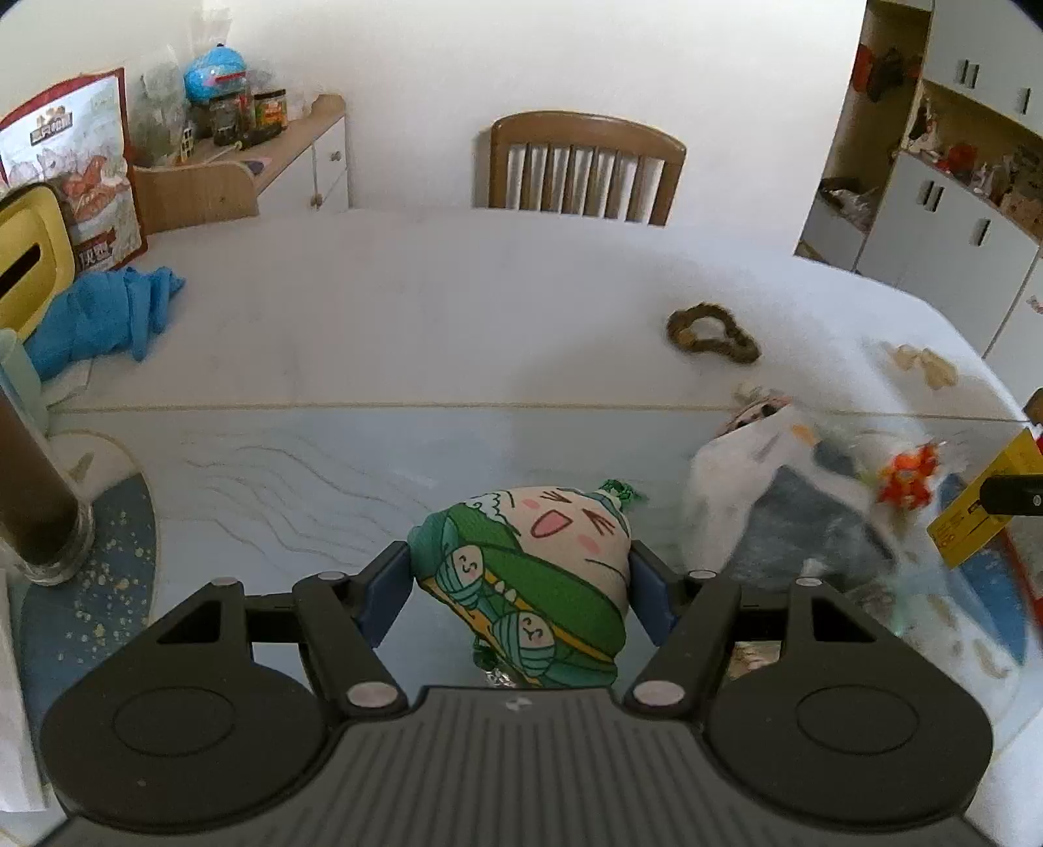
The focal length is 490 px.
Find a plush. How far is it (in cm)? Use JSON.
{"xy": [528, 574], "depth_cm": 12.3}
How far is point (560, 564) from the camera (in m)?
0.124
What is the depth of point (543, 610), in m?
0.119
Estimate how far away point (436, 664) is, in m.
0.189
